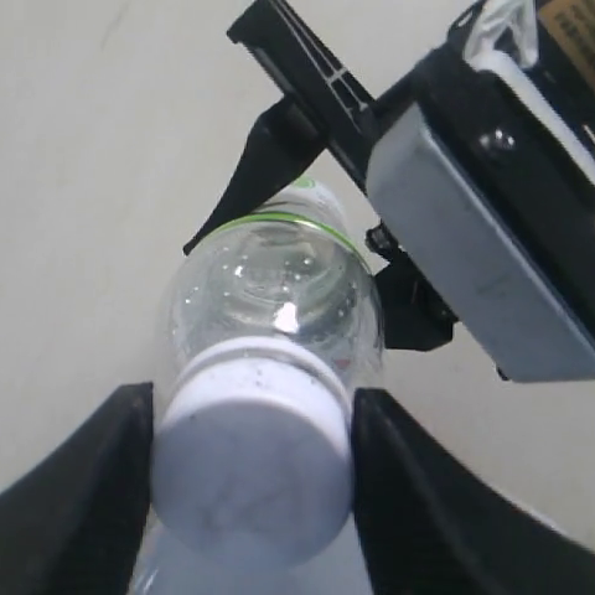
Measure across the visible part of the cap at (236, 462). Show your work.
Real span ≈ 3.3 cm
Edge pixels: (153, 462), (351, 462)
Span in the image = 351 - 153 = 198 px
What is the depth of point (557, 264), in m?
0.137
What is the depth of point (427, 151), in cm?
13.8
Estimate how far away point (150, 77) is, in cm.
37.2
